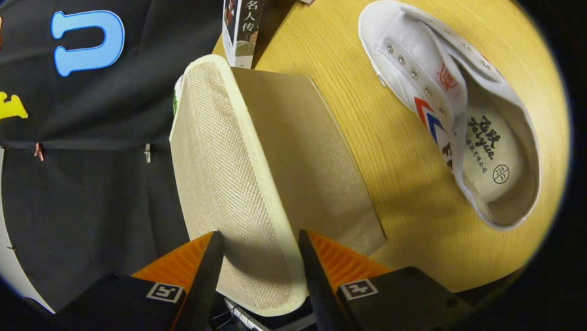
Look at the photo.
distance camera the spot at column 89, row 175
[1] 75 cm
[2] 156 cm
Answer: [1] 75 cm
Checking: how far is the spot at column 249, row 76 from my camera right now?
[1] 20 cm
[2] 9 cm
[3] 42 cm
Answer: [1] 20 cm
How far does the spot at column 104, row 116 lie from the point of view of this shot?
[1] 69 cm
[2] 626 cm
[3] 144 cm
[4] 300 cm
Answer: [1] 69 cm
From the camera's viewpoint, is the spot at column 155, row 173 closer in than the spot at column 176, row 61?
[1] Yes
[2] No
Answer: [2] No
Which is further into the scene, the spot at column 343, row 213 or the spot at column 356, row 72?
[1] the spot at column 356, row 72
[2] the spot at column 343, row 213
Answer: [1] the spot at column 356, row 72
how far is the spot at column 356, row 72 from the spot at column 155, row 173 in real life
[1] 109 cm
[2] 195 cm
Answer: [1] 109 cm
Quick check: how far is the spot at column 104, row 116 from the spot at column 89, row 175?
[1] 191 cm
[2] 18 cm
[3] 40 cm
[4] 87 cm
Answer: [3] 40 cm
